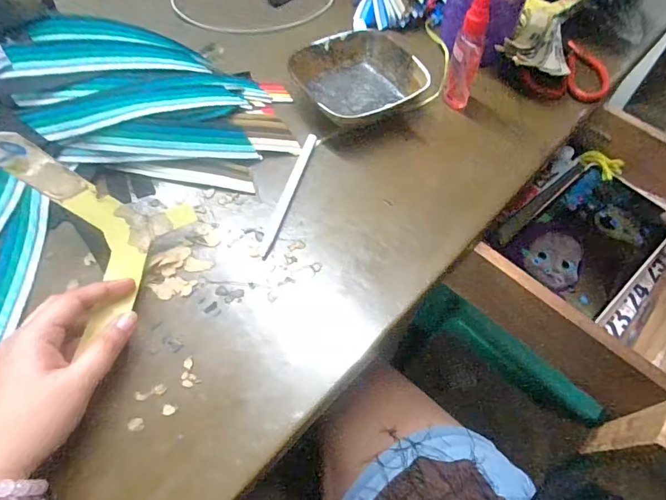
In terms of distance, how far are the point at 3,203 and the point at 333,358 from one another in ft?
1.051

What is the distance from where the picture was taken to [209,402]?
301 mm

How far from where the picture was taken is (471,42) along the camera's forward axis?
39.9 cm

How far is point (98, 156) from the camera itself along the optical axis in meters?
0.403

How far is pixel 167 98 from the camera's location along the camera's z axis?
0.420 m

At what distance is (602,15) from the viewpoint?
0.517m

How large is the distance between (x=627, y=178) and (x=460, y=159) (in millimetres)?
276

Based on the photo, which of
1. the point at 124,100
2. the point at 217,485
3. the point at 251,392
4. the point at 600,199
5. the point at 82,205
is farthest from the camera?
the point at 600,199

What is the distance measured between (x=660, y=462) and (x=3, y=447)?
501mm

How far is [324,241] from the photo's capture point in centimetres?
36.8

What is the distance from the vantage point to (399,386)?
0.491 metres

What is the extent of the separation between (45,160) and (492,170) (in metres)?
0.386

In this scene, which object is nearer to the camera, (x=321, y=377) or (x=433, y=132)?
(x=321, y=377)

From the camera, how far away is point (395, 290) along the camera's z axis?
33.9 cm

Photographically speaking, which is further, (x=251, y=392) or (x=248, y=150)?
(x=248, y=150)

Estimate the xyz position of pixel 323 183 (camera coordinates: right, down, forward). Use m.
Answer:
(-0.008, -0.066, 0.404)

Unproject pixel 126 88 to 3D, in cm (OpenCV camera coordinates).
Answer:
(-19.5, -15.4, 40.6)

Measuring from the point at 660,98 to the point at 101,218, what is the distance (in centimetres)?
252.5

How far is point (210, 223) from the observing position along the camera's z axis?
379 millimetres

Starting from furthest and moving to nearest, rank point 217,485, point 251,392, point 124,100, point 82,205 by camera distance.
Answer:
point 124,100
point 82,205
point 251,392
point 217,485

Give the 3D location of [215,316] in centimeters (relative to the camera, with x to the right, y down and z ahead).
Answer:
(-9.2, 5.3, 33.1)

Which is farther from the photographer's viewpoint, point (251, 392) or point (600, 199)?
point (600, 199)

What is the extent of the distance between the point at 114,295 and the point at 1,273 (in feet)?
0.379
